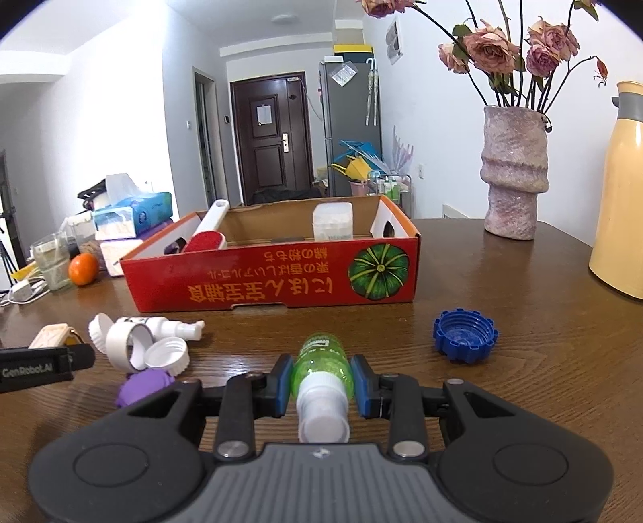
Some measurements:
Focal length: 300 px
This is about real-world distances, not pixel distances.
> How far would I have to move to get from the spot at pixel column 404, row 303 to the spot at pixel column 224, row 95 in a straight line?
Looks like 4.59 metres.
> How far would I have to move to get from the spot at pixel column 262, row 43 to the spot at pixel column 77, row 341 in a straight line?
Looks like 4.80 metres.
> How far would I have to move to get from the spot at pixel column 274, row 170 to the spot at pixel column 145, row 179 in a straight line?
Looks like 2.40 metres.
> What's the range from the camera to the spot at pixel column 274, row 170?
4.38 metres from the camera.
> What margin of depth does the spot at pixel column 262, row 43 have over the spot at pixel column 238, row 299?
Close to 2.90 metres.
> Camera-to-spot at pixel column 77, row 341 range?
Approximately 0.17 metres.
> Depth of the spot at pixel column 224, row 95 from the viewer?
Around 3.54 metres.
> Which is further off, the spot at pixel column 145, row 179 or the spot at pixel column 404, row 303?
The spot at pixel column 145, row 179 is more distant.
